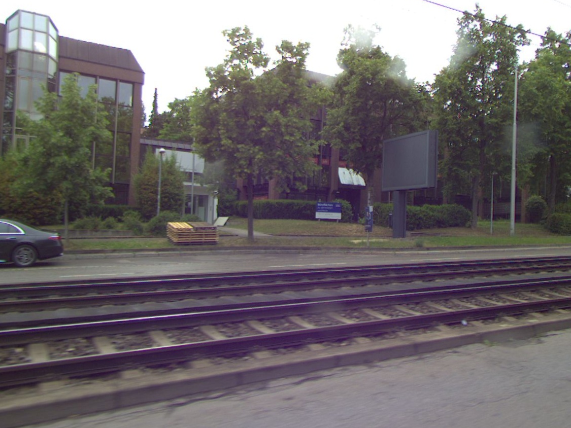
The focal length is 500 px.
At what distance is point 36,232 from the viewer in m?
16.1

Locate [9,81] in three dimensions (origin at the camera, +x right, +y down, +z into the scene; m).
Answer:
(-16.42, -7.55, 29.70)

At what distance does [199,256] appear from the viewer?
18.9m

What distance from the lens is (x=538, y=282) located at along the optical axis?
10.3 m

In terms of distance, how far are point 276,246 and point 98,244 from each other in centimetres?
763

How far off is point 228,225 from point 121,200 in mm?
6697

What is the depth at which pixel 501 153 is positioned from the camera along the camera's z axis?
34.1 meters

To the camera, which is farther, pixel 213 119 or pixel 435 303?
pixel 213 119

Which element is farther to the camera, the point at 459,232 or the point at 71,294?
the point at 459,232

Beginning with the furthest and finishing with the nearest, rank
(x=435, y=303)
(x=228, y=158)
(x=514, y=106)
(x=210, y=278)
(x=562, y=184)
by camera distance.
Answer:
(x=562, y=184) → (x=514, y=106) → (x=228, y=158) → (x=210, y=278) → (x=435, y=303)

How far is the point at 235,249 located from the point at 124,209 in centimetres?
1120

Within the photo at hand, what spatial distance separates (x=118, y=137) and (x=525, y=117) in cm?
2942

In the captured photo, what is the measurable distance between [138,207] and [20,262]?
15.5 meters

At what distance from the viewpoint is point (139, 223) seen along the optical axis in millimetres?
25203

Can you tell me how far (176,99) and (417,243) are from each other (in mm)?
29257

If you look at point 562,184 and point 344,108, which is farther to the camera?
point 562,184

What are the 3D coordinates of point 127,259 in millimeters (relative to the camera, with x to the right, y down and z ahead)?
(-5373, 1511, 17068)

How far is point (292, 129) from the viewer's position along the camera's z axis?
2169 centimetres

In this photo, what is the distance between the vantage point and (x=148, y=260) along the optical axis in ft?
56.3

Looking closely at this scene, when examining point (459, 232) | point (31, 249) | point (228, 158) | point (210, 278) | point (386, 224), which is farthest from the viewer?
point (386, 224)

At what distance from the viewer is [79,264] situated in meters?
15.2

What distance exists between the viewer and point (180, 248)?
2072 cm

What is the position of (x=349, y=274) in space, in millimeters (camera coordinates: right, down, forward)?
(1334, 1213, 10396)
